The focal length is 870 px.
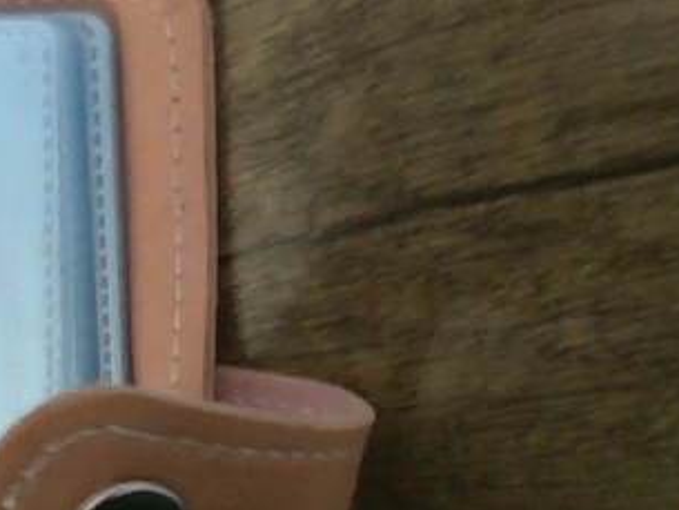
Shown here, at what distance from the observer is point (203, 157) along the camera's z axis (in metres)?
0.087

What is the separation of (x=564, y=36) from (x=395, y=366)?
0.113ft

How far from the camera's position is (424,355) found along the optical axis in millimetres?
87

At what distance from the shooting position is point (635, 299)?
3.11 inches

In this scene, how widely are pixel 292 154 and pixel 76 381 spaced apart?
3.3 centimetres

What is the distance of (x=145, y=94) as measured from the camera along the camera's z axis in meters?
0.086

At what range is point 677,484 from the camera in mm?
82

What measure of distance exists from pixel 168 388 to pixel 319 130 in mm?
31

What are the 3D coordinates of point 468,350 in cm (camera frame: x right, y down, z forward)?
(1.2, 0.9, 8.5)

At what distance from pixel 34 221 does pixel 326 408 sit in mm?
36

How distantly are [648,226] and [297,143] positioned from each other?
0.032m

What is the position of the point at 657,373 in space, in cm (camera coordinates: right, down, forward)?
(2.8, 1.1, 8.0)

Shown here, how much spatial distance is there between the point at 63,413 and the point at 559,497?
50 mm

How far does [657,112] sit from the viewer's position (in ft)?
0.245

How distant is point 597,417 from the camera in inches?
3.27

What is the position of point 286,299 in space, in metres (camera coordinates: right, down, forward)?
(-0.006, 0.005, 0.090)

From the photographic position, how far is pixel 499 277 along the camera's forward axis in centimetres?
8.2

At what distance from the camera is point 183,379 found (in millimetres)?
90
